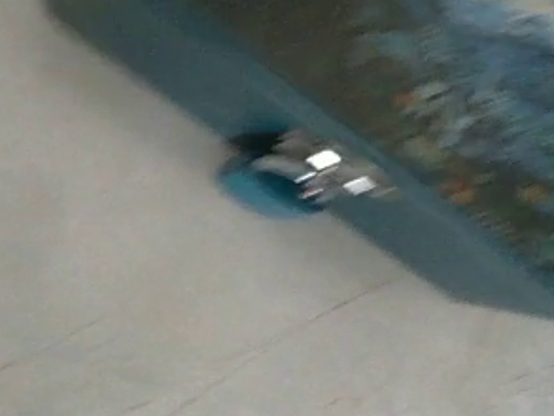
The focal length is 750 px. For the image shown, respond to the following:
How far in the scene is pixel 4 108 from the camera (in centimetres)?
19.7

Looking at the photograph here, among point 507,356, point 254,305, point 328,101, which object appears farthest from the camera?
point 507,356

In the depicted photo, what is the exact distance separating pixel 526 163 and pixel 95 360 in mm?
123

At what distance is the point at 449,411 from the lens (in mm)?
242

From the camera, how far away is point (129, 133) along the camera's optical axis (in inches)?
8.21

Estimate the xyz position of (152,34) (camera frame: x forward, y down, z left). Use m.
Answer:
(0.154, -0.037, 0.026)

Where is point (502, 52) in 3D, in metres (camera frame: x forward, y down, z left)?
(0.160, -0.034, -0.049)

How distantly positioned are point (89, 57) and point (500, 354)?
159 mm

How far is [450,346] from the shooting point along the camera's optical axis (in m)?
0.242

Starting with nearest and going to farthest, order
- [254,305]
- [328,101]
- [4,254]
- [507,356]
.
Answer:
[328,101] → [4,254] → [254,305] → [507,356]

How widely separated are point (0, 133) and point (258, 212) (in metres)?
0.075

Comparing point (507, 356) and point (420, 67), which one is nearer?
point (420, 67)

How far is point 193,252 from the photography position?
0.704ft

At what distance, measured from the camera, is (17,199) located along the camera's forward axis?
19.9 cm

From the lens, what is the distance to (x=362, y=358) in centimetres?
23.2

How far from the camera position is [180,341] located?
8.40 inches

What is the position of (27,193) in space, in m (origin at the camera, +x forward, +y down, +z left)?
(0.199, -0.004, 0.067)

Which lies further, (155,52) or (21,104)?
(21,104)

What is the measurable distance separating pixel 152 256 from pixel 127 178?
2.3cm

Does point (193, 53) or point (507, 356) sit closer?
point (193, 53)

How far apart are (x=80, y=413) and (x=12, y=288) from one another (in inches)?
1.50

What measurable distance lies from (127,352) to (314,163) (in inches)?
3.13

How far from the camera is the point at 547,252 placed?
164 millimetres
